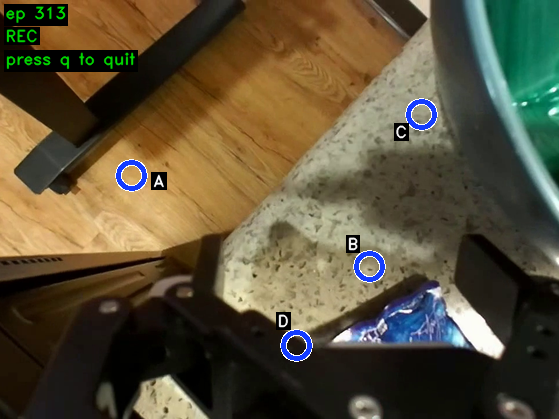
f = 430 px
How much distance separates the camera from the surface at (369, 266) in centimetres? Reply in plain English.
23cm.
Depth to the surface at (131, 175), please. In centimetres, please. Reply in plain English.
105cm.
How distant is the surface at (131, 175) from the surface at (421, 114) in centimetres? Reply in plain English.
Best guess: 92cm.
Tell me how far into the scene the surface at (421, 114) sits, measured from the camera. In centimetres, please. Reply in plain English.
I'd estimate 24cm.
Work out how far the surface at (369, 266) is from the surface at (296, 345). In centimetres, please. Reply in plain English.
I get 15cm.
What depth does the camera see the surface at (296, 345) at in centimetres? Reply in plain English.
Approximately 9cm.
